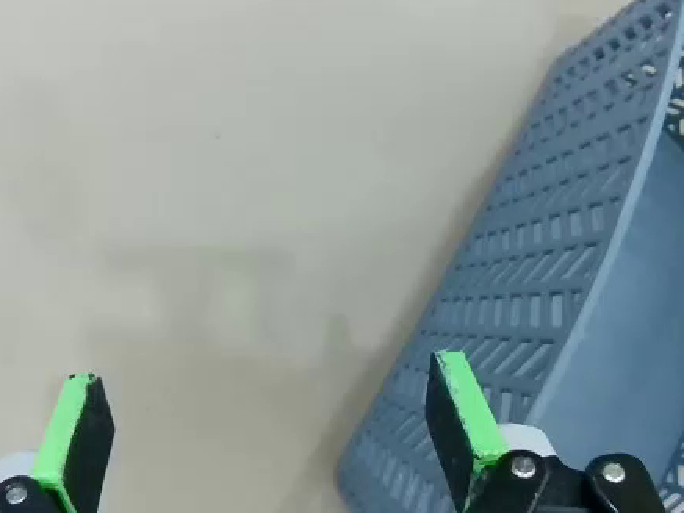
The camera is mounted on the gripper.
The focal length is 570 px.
Input: Out of the point at (520, 71) and the point at (523, 376), which is closer in? Return JSON.
Output: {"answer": "point at (523, 376)"}
Input: Determine whether the point at (445, 94) or the point at (634, 493) is closer to the camera. Return JSON.
Output: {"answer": "point at (634, 493)"}
Input: what is distance of the point at (460, 221) to the camera
Answer in cm. Return JSON.
Output: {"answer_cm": 28.1}
Input: Say the depth of the point at (85, 274). Answer in cm. Return JSON.
Output: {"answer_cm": 23.0}
Input: Say how far the point at (523, 376) is from the point at (85, 274). Answer in cm. Return JSON.
Output: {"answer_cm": 18.1}
Input: Looking at this photo, what's the depth of the point at (578, 146)? Answer in cm. Return JSON.
Output: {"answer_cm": 21.4}
